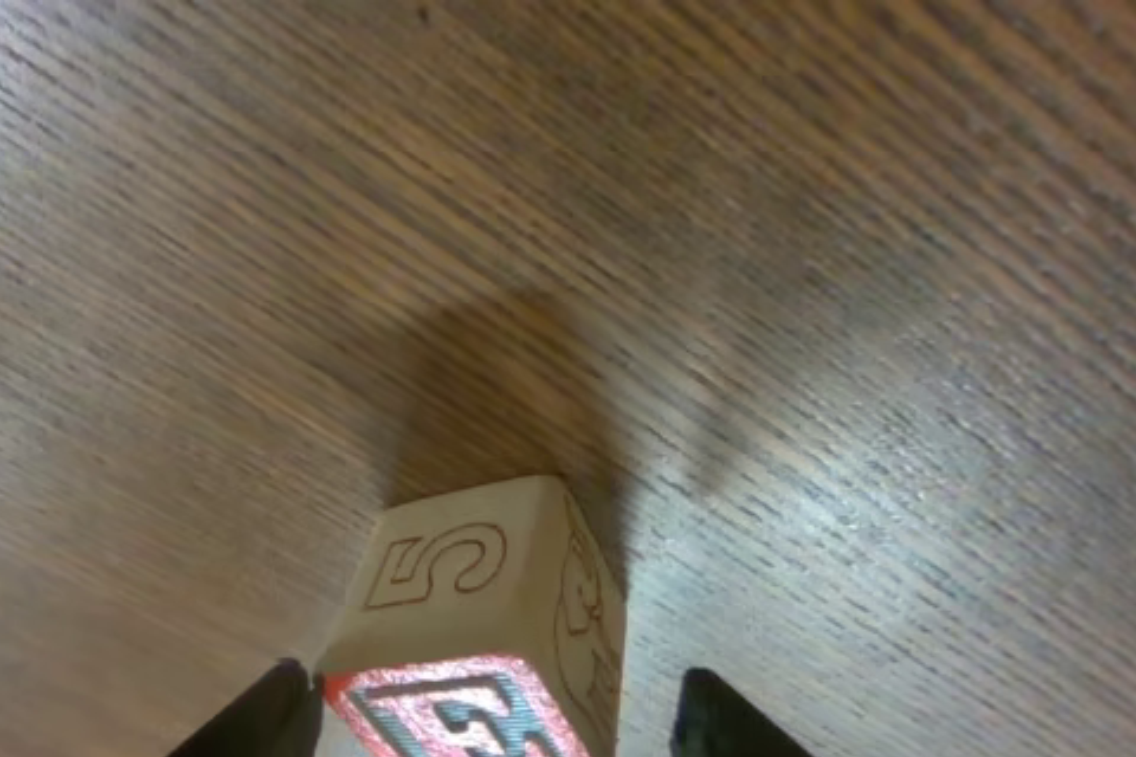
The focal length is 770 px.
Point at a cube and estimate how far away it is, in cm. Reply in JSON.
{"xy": [474, 658], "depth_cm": 8.5}
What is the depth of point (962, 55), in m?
0.067
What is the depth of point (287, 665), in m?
0.089
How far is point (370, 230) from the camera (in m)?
0.089
